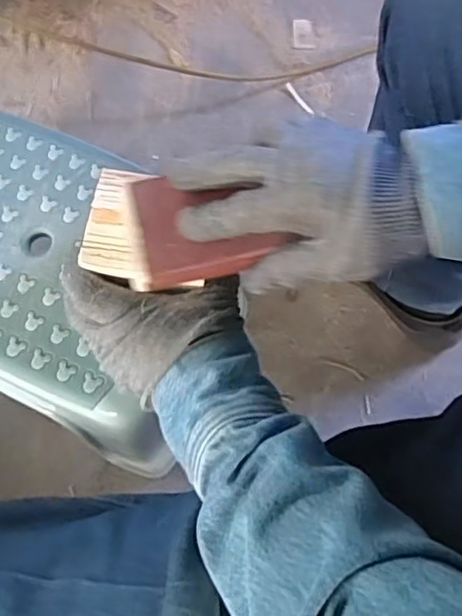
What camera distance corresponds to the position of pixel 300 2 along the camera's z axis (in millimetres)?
955

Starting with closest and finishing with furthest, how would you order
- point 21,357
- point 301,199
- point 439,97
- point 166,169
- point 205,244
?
point 301,199 → point 205,244 → point 439,97 → point 21,357 → point 166,169

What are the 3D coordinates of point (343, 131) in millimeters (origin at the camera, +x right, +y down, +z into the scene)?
(73, -120, 383)

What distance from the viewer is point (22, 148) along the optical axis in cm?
54.1

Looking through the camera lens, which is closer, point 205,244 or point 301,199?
point 301,199

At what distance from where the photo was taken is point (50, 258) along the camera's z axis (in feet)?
1.694

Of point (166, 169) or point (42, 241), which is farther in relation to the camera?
point (166, 169)

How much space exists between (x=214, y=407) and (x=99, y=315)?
0.107 meters

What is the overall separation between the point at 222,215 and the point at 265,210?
0.031 metres

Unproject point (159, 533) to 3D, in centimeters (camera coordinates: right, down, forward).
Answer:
(-5.5, 15.6, 46.5)

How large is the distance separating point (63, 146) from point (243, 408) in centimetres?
31.7

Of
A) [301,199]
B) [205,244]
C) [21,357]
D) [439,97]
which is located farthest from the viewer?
[21,357]

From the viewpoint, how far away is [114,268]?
41.9 centimetres

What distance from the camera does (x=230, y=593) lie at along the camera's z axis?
1.176ft

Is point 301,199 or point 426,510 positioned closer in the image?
point 301,199

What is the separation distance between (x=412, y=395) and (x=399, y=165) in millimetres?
513

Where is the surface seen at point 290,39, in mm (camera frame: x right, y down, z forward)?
(100, -459, 943)

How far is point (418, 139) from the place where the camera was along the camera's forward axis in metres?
0.360

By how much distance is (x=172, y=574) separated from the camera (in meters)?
0.429

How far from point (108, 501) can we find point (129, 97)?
609 mm

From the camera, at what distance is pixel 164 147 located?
2.842 feet

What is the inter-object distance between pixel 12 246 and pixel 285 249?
0.875 feet

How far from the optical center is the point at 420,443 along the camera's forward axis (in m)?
0.465
